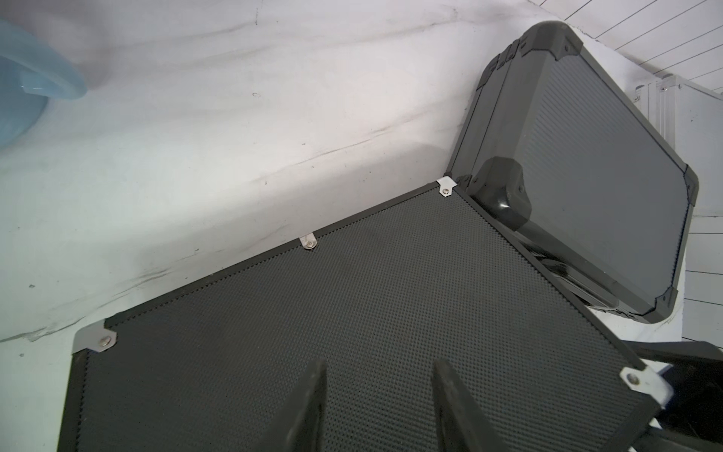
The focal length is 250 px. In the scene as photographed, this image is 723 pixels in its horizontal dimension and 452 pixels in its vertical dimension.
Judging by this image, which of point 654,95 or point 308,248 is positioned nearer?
point 308,248

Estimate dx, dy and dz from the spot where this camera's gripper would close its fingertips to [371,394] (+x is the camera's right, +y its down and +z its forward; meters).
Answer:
(0.002, 0.038, 0.045)

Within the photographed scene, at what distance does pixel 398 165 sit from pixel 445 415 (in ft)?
0.840

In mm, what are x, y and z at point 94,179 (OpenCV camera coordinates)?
(-217, -34, 200)

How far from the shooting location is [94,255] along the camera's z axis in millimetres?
200

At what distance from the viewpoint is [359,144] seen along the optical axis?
27.9cm

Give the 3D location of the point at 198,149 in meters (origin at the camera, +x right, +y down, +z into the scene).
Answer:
(-0.151, -0.063, 0.225)

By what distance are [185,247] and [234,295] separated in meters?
0.096

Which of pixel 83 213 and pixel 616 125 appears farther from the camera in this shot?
pixel 616 125

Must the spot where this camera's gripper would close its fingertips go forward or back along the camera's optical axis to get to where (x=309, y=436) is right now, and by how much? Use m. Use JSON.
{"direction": "back", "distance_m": 0.022}

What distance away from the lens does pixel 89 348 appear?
0.153 metres

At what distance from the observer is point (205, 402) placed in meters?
0.140

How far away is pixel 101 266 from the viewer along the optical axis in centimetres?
20.2

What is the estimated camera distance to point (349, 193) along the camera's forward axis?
27.6cm

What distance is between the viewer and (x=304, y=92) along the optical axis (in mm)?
258

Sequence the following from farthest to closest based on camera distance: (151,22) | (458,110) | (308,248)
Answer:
(458,110) > (151,22) > (308,248)

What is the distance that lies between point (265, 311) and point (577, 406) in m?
0.185

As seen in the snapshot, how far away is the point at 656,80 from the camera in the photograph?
19.64 inches

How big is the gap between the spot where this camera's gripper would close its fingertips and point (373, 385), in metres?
0.058

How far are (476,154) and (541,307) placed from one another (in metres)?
0.151

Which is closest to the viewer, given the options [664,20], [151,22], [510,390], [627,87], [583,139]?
[510,390]

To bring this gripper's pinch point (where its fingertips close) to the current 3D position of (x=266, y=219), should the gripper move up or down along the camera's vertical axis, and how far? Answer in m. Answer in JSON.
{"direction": "up", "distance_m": 0.055}

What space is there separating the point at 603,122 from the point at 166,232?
17.54 inches

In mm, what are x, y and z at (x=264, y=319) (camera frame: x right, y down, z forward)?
(-65, 56, 158)

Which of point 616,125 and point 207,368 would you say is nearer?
point 207,368

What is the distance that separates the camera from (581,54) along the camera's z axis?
0.861ft

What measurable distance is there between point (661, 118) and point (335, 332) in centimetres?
59.8
